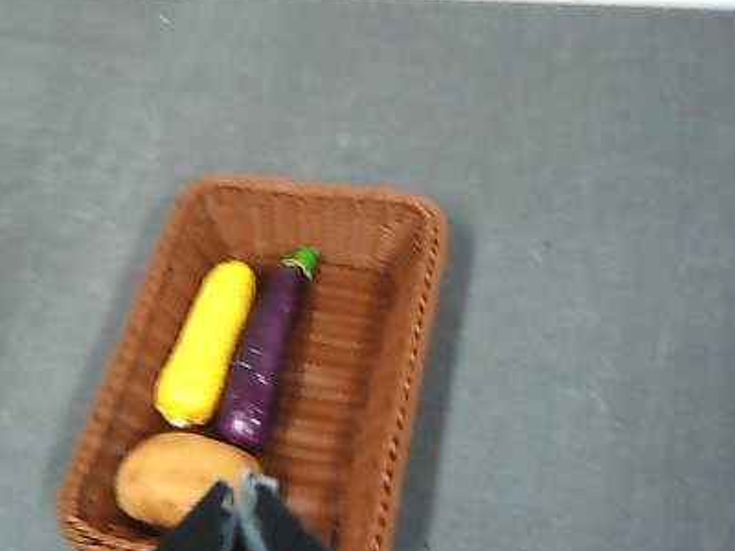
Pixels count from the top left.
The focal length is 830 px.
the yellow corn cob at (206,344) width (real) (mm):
39
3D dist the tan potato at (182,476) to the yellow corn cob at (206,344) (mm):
96
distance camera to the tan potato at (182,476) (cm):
48
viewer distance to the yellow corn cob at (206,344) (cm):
54
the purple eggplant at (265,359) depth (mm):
528
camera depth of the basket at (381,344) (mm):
568
